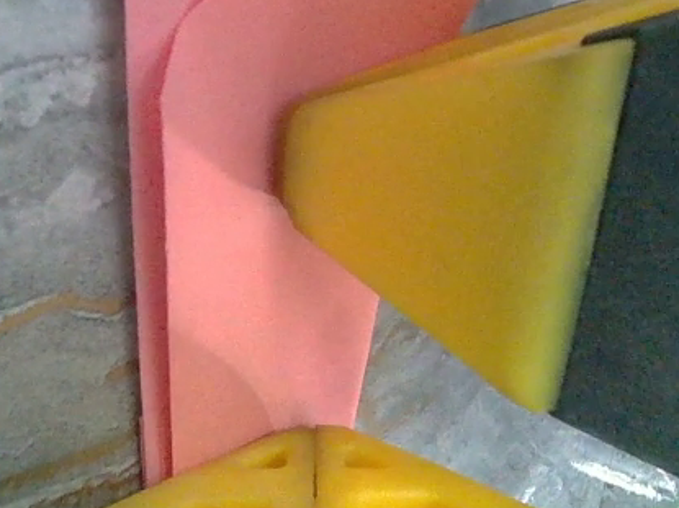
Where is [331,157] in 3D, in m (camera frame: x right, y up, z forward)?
(-0.001, 0.011, 0.072)

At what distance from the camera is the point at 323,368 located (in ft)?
0.317

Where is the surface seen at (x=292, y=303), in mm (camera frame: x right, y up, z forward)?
(-7, -7, 90)

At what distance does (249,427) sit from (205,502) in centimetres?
1.7

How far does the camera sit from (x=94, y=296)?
0.067m

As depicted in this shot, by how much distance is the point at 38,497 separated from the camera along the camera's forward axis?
0.219 ft

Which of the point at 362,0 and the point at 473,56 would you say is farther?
the point at 362,0

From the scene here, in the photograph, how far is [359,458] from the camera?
0.082m

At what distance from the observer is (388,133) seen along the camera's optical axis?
0.218ft

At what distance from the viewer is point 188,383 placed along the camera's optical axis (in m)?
0.078

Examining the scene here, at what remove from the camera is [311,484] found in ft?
0.242

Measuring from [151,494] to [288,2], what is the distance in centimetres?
6.0

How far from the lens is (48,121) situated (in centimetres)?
6.0

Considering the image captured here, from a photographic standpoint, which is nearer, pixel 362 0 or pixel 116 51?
pixel 116 51

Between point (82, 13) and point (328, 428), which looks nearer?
point (82, 13)

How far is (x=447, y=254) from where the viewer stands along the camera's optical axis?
6.4 cm

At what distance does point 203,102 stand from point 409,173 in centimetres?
2.6

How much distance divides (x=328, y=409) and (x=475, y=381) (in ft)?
0.152

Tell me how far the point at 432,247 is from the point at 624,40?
0.083 ft

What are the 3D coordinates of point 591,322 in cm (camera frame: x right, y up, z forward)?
(2.3, -0.6, 6.0)

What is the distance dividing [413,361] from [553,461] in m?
0.082
